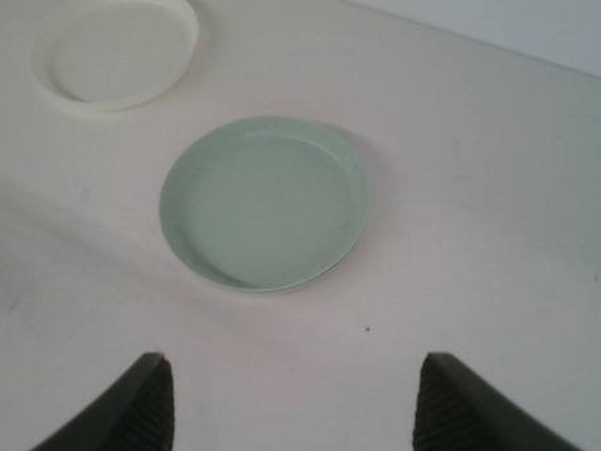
How far ahead of the fingertips is the mint green bowl @ (x=265, y=198), measured along the gripper's pointing direction? -> About 16.2 in, forward only.
gripper axis vs the mint green bowl @ (x=265, y=198): inside 2 in? (yes/no) -> no
